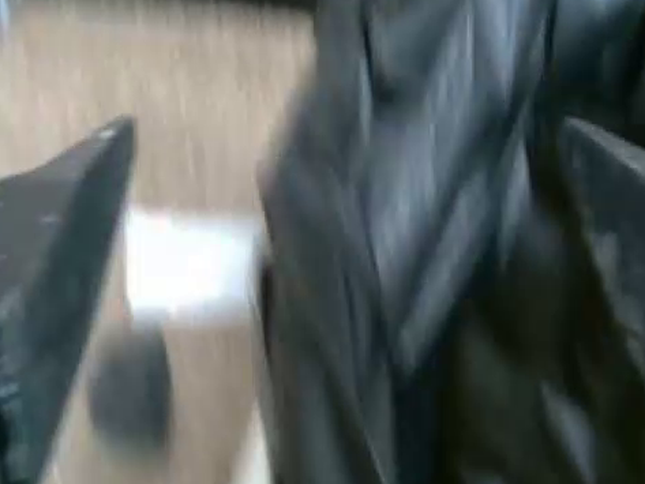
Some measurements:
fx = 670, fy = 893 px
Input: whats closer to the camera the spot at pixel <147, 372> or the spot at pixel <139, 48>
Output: The spot at pixel <147, 372>.
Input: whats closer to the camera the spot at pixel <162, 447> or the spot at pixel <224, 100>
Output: The spot at pixel <162, 447>.
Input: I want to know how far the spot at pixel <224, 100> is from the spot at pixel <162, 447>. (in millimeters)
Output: ~228 millimetres.
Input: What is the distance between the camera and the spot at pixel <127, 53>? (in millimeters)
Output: ~539 millimetres.
